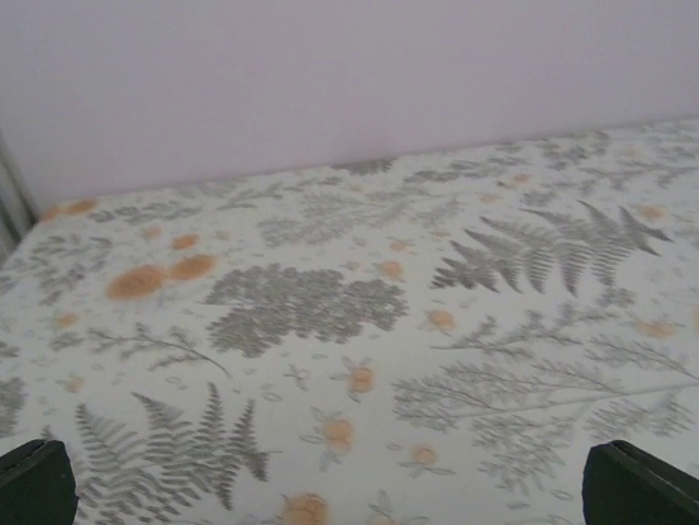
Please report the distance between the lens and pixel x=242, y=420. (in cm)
Pixel x=242, y=420 sits about 26.8 centimetres away.

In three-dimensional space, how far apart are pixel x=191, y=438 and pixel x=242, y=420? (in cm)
My estimate is 2.6 centimetres.

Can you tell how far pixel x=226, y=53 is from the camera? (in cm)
It's roughly 44.4 centimetres from the lens.

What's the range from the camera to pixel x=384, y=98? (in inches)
Roughly 18.7 inches from the viewpoint.

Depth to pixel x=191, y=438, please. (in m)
Depth: 0.261 metres.

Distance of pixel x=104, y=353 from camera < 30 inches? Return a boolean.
true

